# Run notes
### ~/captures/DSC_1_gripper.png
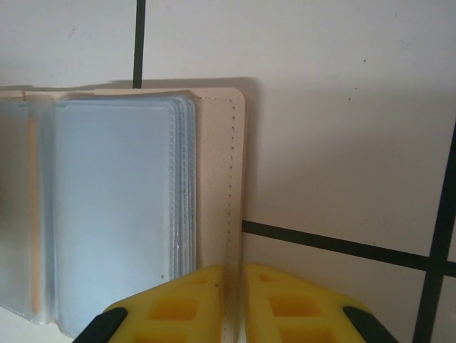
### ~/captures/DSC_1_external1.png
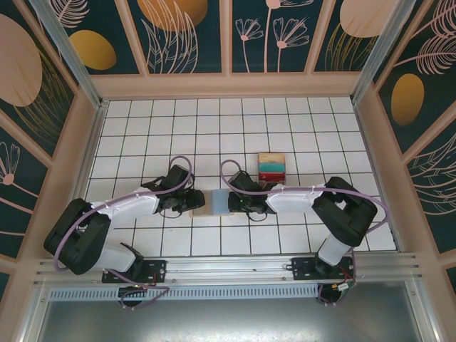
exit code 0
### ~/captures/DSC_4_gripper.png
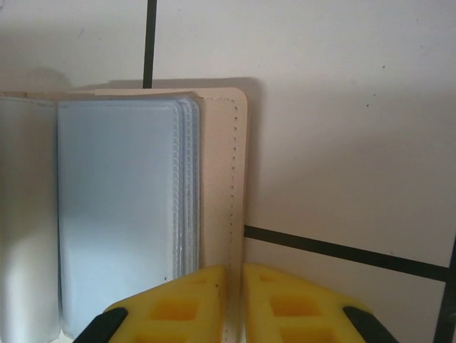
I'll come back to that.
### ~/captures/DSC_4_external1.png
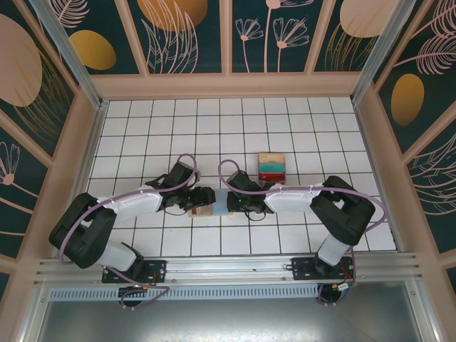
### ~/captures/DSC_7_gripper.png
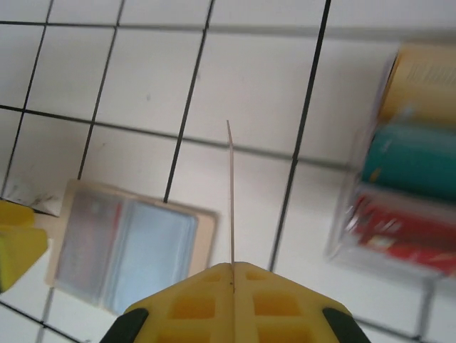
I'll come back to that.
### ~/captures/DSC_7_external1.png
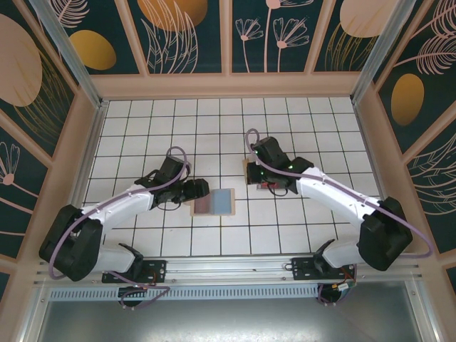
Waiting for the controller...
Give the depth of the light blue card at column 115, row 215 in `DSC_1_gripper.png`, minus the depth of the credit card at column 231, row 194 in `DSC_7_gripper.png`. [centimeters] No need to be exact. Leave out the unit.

-12

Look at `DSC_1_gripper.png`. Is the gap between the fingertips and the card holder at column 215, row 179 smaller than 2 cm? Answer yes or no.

No.

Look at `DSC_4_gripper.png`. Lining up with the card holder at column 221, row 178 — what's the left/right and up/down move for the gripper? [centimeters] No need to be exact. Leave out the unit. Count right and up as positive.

+0, +3

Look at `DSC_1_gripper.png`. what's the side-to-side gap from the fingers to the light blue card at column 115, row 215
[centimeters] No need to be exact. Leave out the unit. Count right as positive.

-4

